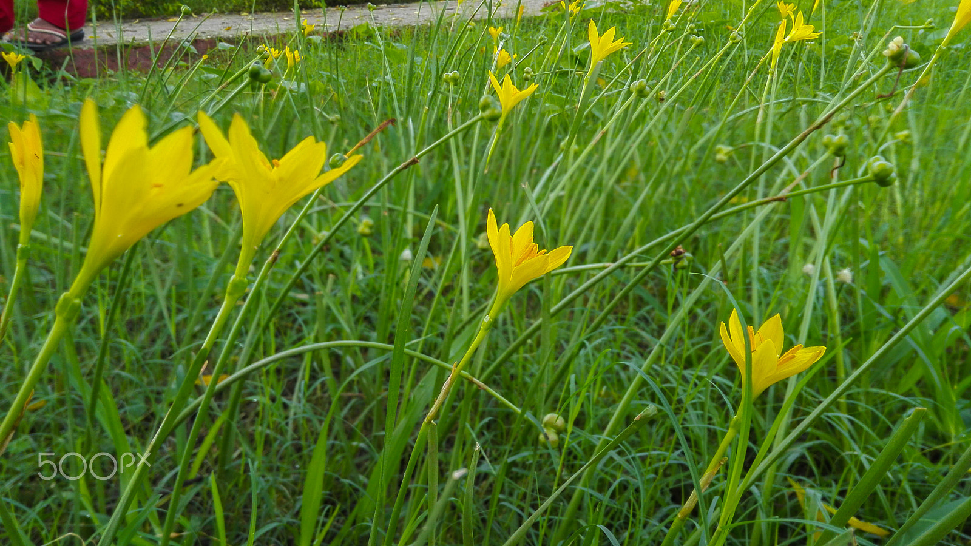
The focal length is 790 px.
Input: What's the range from the camera to the sandal at (50, 32)? Roughly is fine. Spell it out.
Output: Two hundred twelve centimetres.
Input: Depth to the spot at (304, 50), please. Roughly is fine. Spell it out.
Output: Two hundred eleven centimetres.
Input: Farther one, the spot at (376, 39) or the spot at (301, 320)?
Output: The spot at (301, 320).
Input: Could you estimate how far the spot at (337, 45) is from the camera? Roughly is fine. Spell it out.
Output: Two hundred nineteen centimetres.
Input: What's the distance between the sandal at (50, 32) and the spot at (376, 39)? Roughly is fine. Spell it out.
Output: Eighty-seven centimetres.
